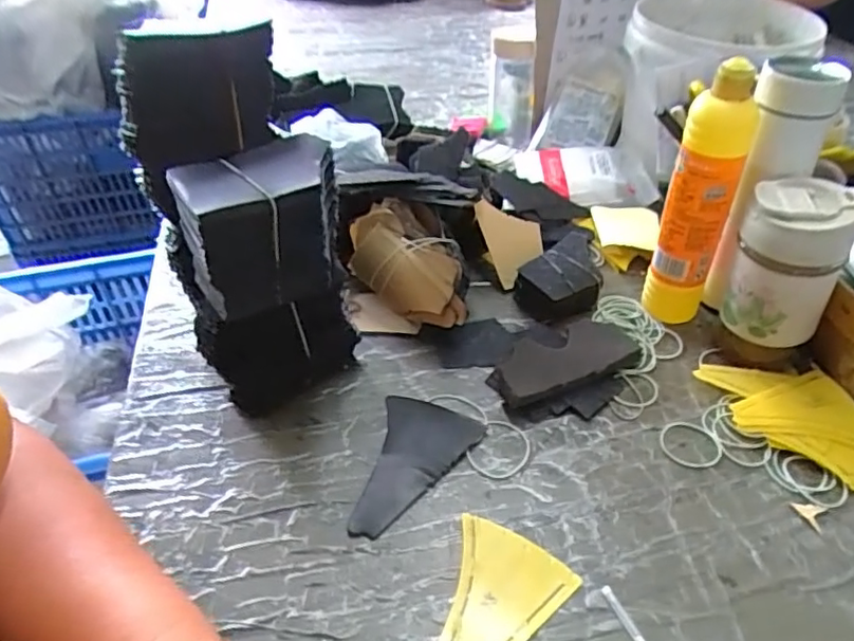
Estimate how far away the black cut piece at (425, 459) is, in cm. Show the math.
Edge pixels: (417, 399), (373, 540)
True span ≈ 11.1 cm
Apparent span = √((417 − 373)² + (540 − 399)²) = 148 px
Focal length ≈ 620 px
Depth = focal length × true span ÷ apparent span = 620 × 11.1 ÷ 148 = 46.5 cm
